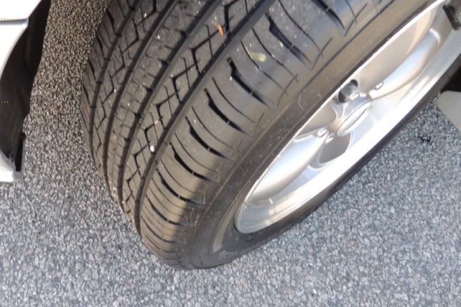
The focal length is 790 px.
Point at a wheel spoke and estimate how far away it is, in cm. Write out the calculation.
Position in the image: (415, 58)
Endpoints: (374, 98), (448, 21)
Span in pixels = √((448 - 374)² + (98 - 21)²) = 107 px
Real span ≈ 15.4 cm
Distance from the camera = focal length · real span / span in pixels = 790 · 15.4 / 107 = 113.7 cm
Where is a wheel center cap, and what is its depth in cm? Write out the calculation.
Position in the image: (353, 116)
Endpoints: (336, 135), (369, 98)
Span in pixels = √((369 - 336)² + (135 - 98)²) = 50 px
Real span ≈ 6.9 cm
Distance from the camera = focal length · real span / span in pixels = 790 · 6.9 / 50 = 109.0 cm
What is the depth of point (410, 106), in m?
1.195
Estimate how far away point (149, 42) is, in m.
0.889
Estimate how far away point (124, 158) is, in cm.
98.8
